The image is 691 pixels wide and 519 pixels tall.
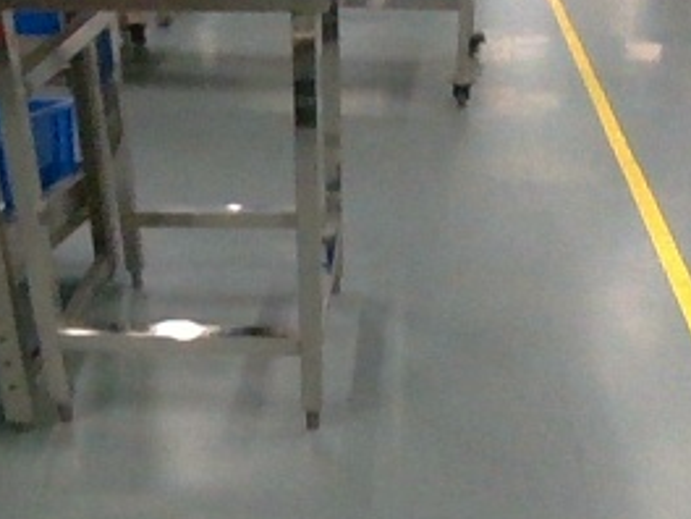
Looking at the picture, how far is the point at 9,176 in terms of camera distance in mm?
1780

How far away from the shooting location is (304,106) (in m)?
1.66

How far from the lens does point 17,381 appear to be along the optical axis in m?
1.88

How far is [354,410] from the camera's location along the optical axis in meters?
2.01

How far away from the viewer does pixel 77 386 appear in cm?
209.1

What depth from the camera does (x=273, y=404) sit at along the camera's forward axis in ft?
6.63
